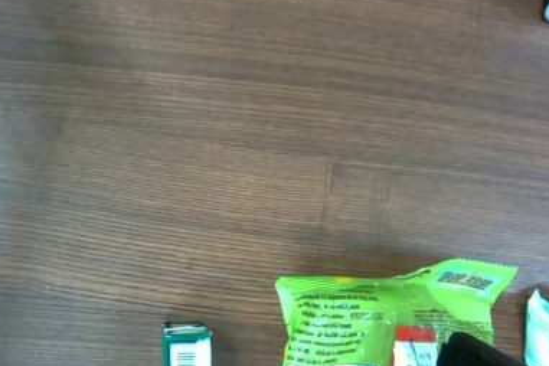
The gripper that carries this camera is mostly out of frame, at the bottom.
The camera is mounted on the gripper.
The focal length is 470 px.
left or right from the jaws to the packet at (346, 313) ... right
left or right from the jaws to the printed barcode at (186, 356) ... left
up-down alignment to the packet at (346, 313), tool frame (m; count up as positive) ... -0.089
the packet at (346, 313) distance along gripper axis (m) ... 0.118
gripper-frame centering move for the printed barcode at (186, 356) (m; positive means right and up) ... [-0.011, -0.105]
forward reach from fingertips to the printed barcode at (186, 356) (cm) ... 10.5
